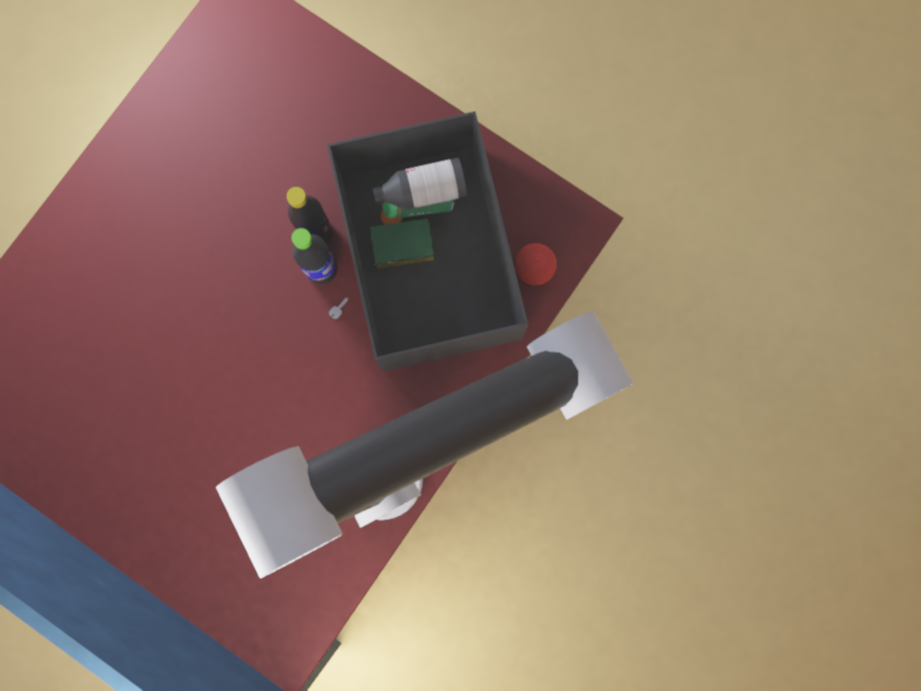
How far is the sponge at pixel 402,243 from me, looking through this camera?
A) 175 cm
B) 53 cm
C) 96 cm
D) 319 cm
A
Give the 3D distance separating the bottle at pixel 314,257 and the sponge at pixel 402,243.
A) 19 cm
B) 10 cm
A
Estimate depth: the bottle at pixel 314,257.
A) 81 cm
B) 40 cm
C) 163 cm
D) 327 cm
C
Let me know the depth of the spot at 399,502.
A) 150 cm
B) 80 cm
A
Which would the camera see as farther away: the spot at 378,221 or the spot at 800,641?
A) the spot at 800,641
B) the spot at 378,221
A
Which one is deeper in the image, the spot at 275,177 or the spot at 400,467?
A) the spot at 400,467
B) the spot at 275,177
B
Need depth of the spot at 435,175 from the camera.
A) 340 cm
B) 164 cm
B
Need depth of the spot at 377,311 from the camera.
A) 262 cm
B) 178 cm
B
